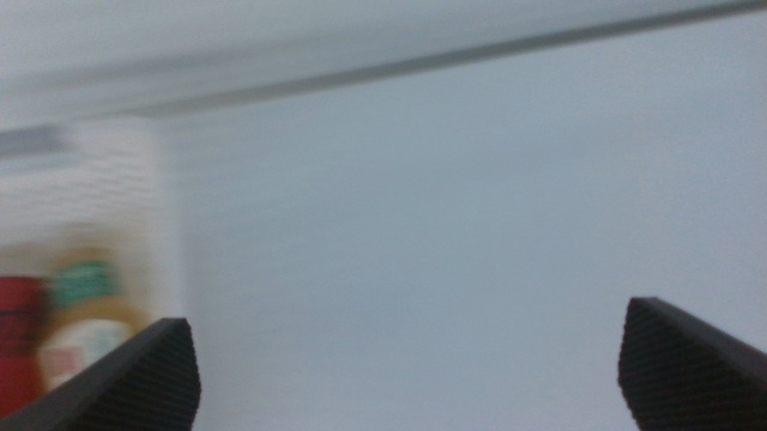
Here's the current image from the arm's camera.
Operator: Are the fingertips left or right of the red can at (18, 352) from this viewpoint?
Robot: right
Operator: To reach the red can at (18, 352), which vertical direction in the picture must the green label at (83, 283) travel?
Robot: down
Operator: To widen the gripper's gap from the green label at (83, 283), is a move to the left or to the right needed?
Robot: right
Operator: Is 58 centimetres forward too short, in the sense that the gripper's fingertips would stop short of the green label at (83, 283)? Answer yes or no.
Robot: No
